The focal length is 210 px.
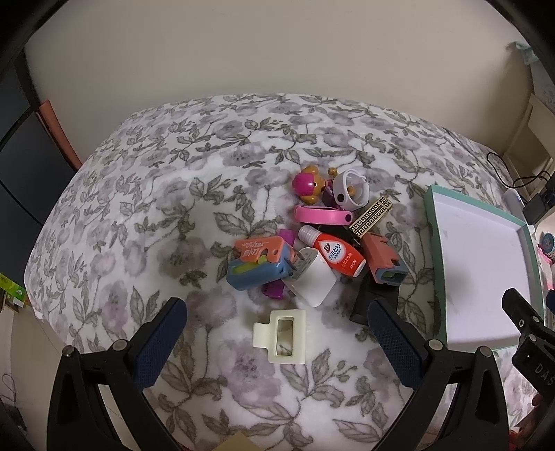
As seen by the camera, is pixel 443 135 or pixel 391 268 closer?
pixel 391 268

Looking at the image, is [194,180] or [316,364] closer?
[316,364]

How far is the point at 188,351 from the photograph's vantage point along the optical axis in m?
0.19

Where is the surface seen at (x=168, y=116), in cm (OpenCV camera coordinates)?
(-30.6, -34.4, 47.3)

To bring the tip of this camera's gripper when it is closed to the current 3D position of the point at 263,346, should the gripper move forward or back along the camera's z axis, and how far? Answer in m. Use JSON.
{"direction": "forward", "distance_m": 0.043}

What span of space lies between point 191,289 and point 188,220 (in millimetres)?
100

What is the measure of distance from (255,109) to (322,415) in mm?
549

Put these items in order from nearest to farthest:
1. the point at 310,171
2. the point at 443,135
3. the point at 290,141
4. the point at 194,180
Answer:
the point at 310,171, the point at 194,180, the point at 290,141, the point at 443,135

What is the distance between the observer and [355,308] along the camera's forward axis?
0.608ft

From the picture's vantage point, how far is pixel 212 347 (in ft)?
0.64

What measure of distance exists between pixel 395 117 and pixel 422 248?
352mm

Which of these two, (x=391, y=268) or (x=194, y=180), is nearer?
(x=391, y=268)

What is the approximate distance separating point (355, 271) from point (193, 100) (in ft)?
2.08

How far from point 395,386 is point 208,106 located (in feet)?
2.17

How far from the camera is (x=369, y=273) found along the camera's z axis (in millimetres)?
199

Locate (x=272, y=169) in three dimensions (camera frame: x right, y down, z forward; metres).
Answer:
(-0.007, -0.105, 0.313)

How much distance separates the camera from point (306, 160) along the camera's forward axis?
0.32 metres

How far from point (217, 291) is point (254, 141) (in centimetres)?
26.9

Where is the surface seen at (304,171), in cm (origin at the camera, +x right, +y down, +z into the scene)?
(3.5, -8.4, 25.9)

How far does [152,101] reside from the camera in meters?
0.55

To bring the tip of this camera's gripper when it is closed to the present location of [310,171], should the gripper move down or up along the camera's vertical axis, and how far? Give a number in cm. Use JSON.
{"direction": "up", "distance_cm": 11.9}

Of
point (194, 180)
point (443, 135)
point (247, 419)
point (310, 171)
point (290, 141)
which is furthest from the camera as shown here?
point (443, 135)

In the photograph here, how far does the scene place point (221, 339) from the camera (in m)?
0.20

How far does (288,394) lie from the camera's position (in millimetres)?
166

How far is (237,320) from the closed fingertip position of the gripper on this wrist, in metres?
0.10

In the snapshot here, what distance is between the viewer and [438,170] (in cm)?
29.7

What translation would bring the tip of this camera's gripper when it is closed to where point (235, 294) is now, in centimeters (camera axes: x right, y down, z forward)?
(-4.5, 2.6, 9.2)
